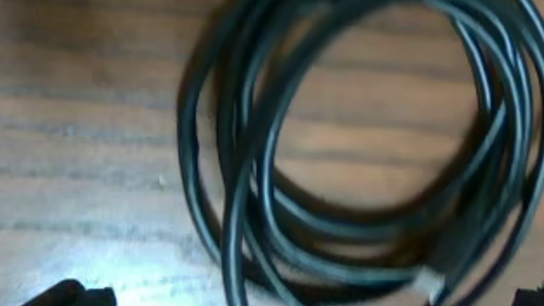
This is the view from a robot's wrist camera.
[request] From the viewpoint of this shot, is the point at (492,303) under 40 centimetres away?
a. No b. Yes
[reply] b.
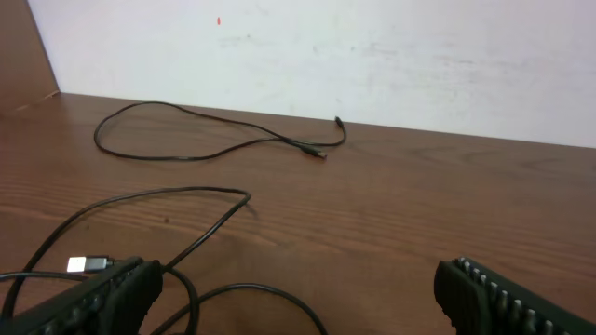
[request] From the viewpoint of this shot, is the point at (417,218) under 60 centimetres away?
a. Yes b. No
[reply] a.
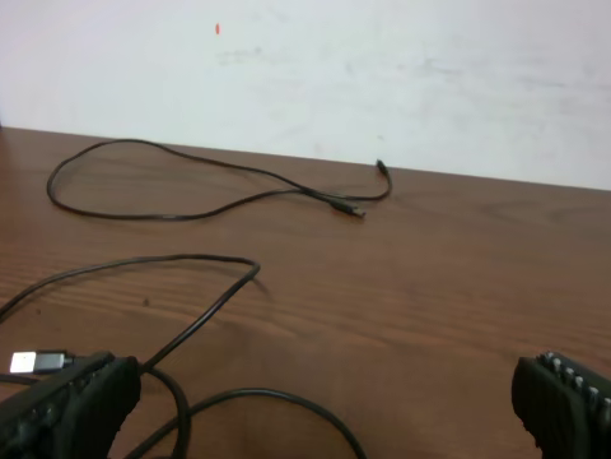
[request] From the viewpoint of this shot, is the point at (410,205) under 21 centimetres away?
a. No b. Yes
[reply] a.
